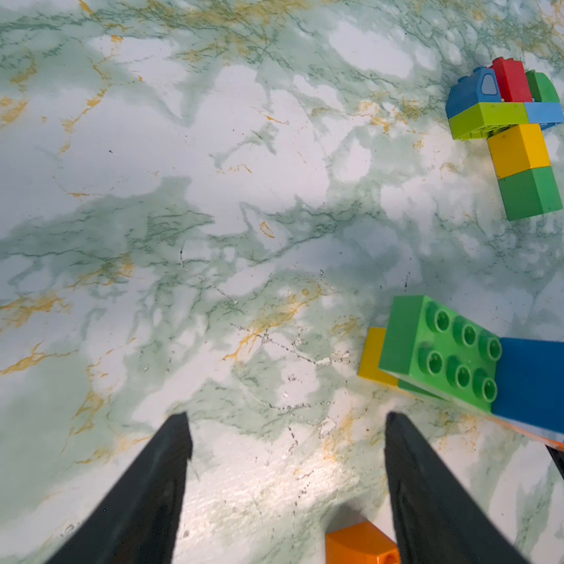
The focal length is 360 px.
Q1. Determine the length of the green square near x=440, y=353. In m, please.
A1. 0.051 m

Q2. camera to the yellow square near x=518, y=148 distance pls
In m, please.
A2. 0.321 m

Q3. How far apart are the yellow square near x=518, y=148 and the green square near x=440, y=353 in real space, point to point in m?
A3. 0.258 m

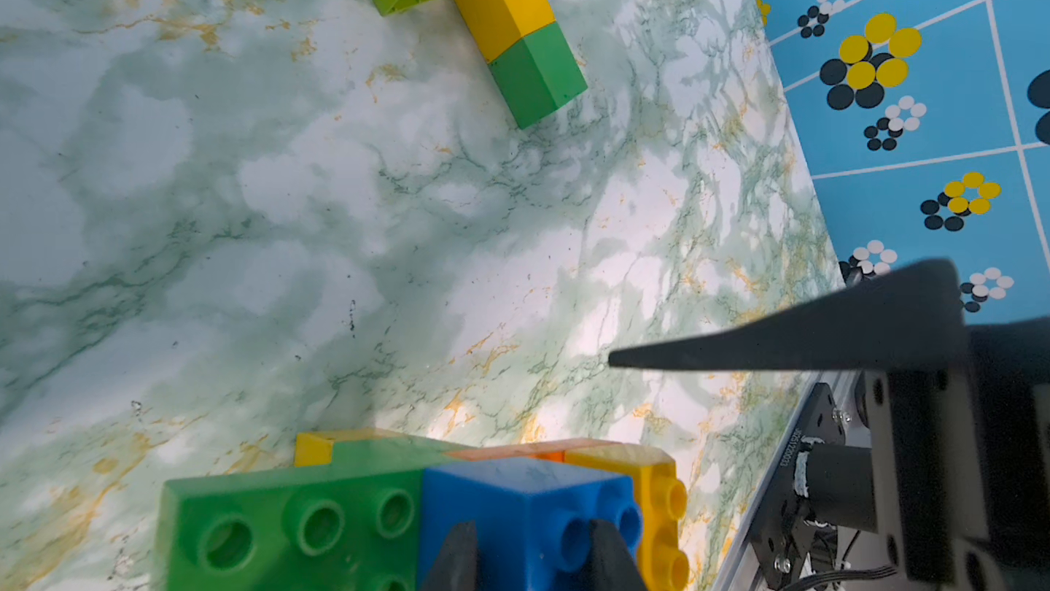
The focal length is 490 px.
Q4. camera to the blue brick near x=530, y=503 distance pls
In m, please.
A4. 0.086 m

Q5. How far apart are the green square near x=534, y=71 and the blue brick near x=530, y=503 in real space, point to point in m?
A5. 0.219 m

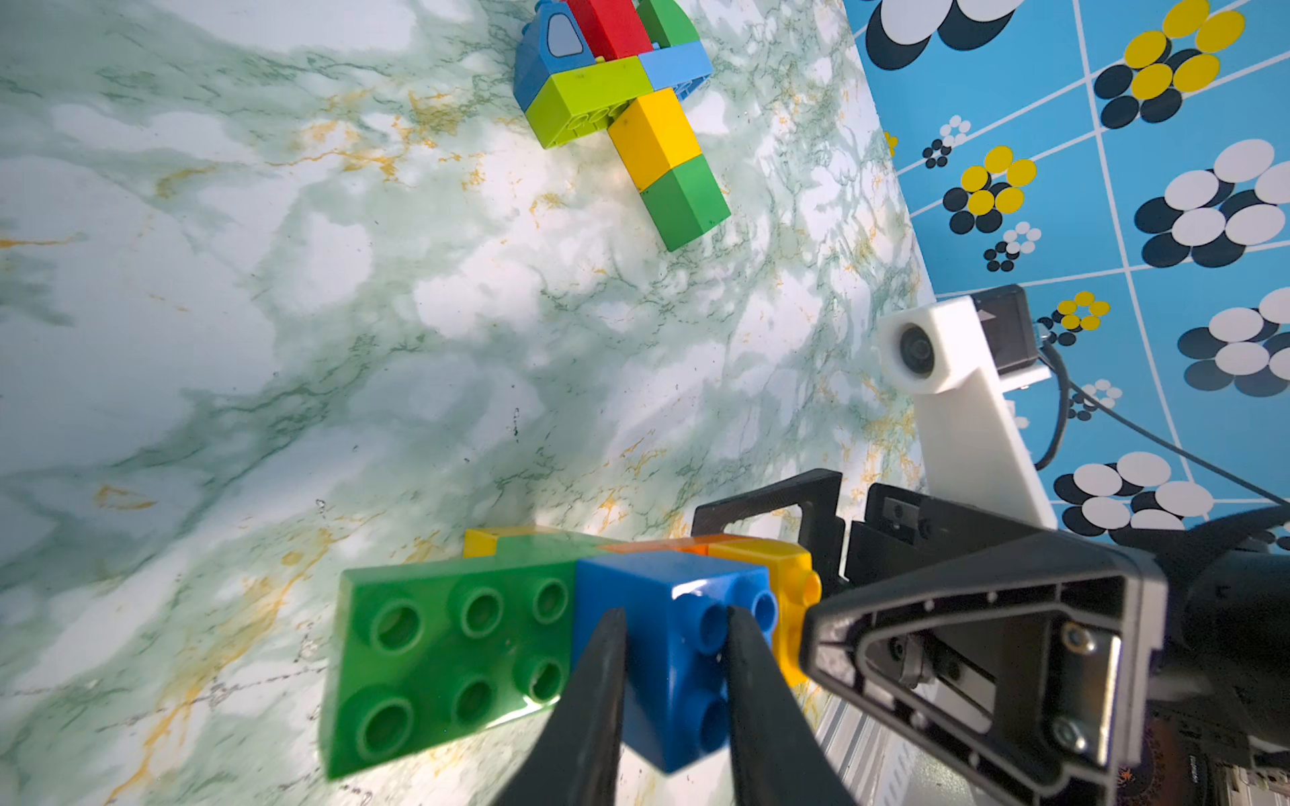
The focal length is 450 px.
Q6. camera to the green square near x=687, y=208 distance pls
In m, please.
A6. 0.260 m

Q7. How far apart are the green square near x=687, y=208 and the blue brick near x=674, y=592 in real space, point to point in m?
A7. 0.216 m

